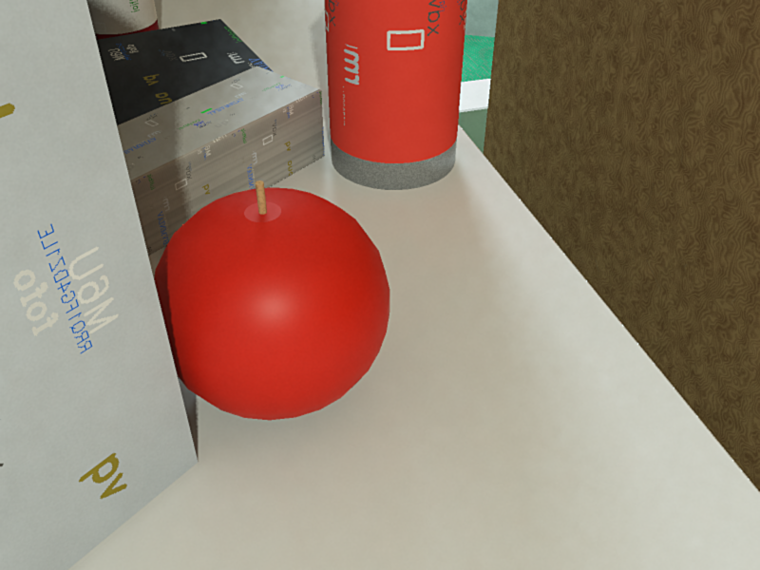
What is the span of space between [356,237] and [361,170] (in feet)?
0.463

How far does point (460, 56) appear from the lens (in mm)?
348

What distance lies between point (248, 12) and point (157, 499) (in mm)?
431

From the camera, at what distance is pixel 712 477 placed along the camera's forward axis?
23.8 centimetres

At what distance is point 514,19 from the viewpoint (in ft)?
2.893

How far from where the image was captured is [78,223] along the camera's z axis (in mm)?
168

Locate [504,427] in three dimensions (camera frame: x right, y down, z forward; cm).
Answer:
(4.2, 4.8, 25.4)

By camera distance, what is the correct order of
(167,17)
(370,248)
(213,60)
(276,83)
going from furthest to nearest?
(167,17)
(213,60)
(276,83)
(370,248)

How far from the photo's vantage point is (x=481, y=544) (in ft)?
0.719

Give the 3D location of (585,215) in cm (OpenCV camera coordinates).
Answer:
(22.1, -7.5, 80.4)

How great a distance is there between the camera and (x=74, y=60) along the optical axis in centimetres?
15.2

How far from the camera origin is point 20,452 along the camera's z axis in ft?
0.595

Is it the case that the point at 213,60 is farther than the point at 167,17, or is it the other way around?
the point at 167,17

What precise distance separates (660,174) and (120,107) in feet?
1.542

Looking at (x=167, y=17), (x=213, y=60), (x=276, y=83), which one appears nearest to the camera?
(x=276, y=83)

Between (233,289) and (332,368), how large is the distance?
1.49 inches

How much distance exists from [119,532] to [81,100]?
0.131 meters

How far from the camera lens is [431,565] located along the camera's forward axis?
0.214 meters

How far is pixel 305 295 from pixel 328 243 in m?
0.019

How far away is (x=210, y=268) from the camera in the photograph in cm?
21.5

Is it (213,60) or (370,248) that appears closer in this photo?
(370,248)

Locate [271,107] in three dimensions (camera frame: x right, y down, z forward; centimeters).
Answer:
(-5.2, -8.4, 35.5)

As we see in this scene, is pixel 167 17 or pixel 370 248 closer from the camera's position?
pixel 370 248
